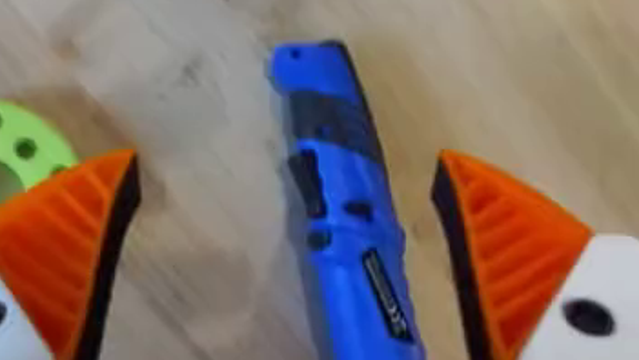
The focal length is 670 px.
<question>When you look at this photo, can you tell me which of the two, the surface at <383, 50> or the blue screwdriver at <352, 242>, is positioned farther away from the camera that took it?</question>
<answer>surface at <383, 50></answer>
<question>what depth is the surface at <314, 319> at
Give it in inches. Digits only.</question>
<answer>14.4</answer>
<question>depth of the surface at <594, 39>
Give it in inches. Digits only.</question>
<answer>18.2</answer>
